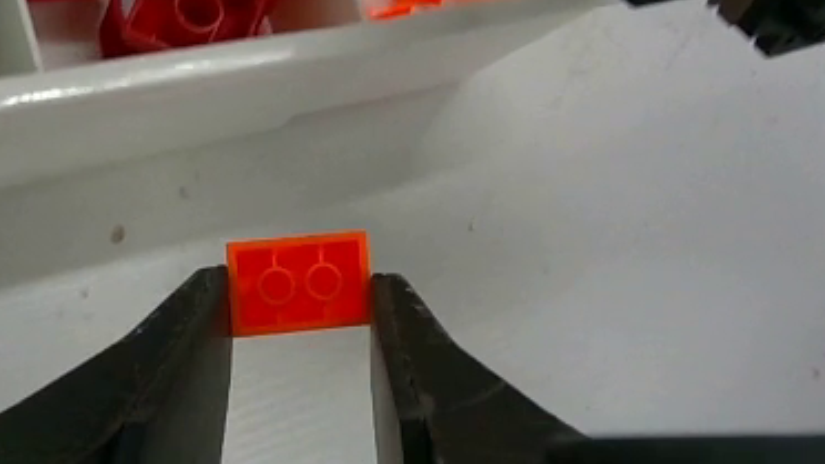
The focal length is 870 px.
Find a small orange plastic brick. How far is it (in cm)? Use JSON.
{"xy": [296, 283], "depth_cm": 14.5}
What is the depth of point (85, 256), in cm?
25.8
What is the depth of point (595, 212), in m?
0.332
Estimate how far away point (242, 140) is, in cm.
28.6
